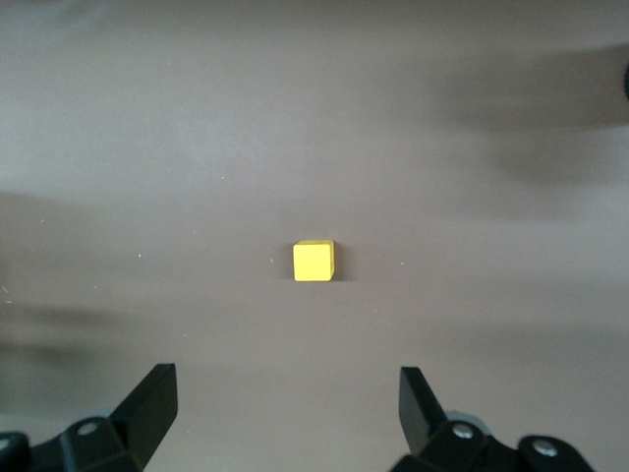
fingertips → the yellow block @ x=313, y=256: 0.35 m
